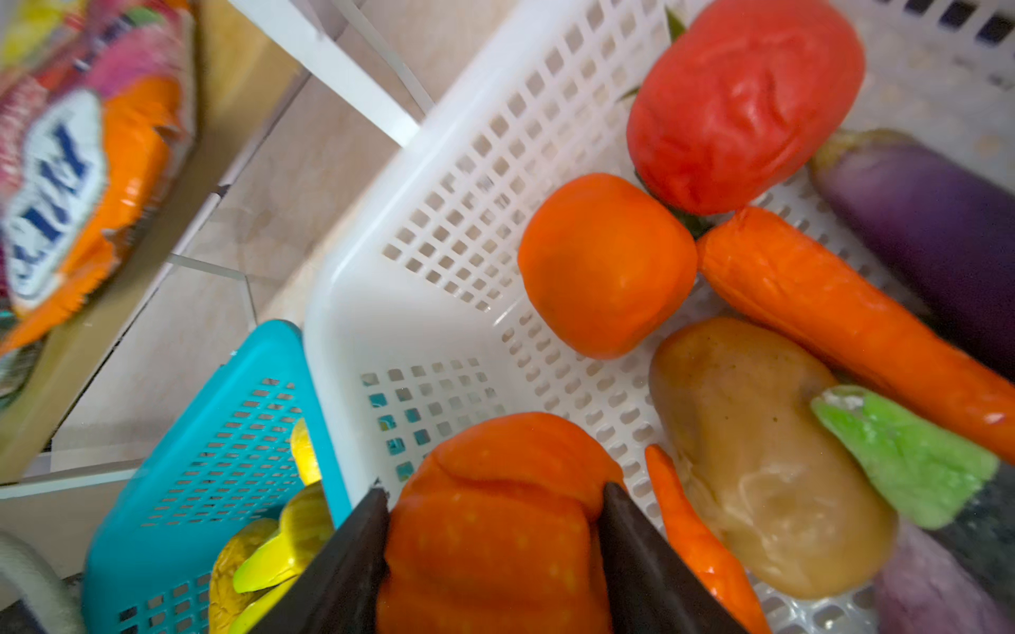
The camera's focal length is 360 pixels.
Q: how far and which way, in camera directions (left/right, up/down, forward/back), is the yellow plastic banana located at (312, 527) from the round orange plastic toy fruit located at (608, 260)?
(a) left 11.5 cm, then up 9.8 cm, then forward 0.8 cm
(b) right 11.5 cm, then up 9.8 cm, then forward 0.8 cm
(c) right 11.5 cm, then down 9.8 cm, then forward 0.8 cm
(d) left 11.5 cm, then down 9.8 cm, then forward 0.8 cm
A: d
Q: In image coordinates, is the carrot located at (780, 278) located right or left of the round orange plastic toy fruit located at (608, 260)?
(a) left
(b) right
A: b
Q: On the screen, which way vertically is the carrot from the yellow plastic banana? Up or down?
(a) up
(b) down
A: a
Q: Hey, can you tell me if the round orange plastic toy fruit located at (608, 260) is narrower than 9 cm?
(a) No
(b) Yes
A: b
